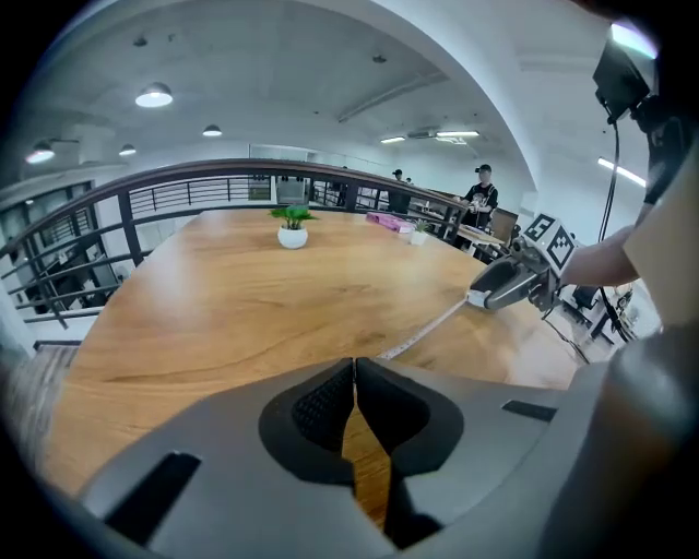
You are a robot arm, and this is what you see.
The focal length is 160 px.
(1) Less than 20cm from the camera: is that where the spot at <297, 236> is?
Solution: no
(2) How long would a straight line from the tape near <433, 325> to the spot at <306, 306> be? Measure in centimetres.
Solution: 17.4cm
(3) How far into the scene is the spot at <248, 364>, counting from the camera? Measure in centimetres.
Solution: 12.6cm
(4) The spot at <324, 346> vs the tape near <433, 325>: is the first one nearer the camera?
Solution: yes
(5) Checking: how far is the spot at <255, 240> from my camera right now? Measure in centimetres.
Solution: 35.6cm
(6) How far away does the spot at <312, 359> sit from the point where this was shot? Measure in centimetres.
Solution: 14.5cm
